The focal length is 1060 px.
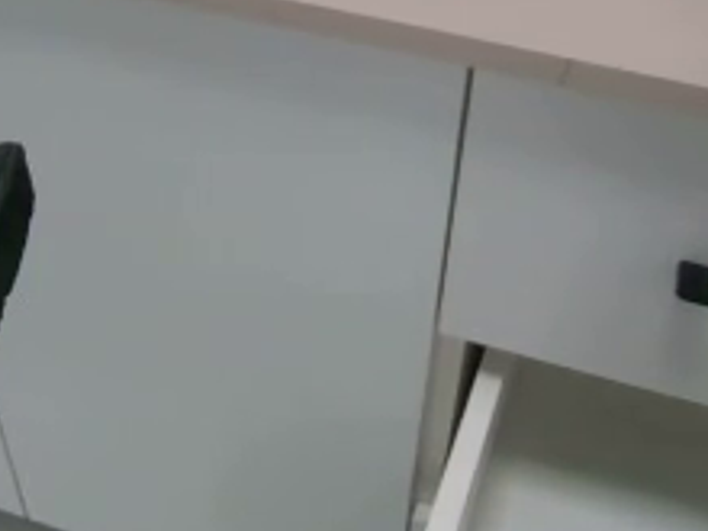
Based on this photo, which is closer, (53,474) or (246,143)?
(246,143)

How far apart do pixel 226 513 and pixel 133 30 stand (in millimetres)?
464

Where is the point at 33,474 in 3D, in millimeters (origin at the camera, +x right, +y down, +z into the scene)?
(-294, 192, 976)

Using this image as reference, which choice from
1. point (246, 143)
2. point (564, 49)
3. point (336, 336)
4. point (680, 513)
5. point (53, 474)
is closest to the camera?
point (564, 49)

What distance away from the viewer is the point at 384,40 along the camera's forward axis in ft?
1.803

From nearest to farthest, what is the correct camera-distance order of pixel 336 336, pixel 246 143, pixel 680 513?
pixel 246 143 < pixel 336 336 < pixel 680 513

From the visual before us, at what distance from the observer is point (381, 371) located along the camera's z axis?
29.23 inches

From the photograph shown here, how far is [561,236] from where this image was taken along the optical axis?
2.034ft

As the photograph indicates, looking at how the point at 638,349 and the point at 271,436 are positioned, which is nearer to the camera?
the point at 638,349

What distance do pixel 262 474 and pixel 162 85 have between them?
36.5cm

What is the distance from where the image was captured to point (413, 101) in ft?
1.927

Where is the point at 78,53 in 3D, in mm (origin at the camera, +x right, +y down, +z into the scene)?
(-167, -129, 638)

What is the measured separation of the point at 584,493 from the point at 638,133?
1.194 ft

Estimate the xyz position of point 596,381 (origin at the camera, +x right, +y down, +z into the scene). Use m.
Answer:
(0.205, 0.098, 0.893)

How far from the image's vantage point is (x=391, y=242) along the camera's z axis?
66.3cm

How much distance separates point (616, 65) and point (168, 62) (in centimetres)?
25.9

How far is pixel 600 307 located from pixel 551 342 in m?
0.045

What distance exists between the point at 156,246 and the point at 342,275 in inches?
5.34

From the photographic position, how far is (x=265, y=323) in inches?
29.35

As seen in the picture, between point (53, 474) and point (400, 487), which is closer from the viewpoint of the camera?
point (400, 487)

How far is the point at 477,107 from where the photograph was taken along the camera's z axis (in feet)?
1.901

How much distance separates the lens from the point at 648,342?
65.4 centimetres

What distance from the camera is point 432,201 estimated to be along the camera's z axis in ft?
2.072
